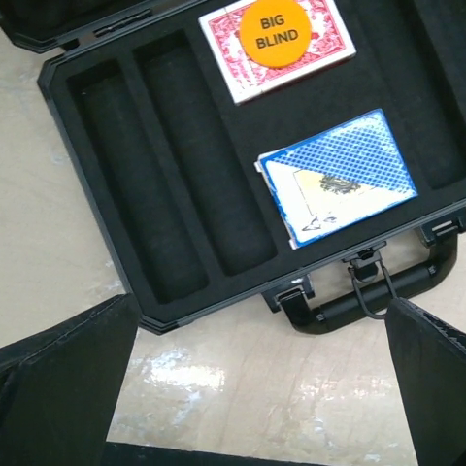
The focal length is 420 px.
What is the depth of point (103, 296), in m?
0.348
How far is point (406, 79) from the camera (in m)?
0.315
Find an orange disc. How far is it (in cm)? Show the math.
Location: (275, 28)
Opposite edges: (240, 33), (310, 33)
Span in the image = 310 - 240 = 70 px
Actual span: about 4.8 cm
Depth = focal length * actual span / span in the image = 420 * 4.8 / 70 = 28.8 cm
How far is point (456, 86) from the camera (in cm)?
29.5
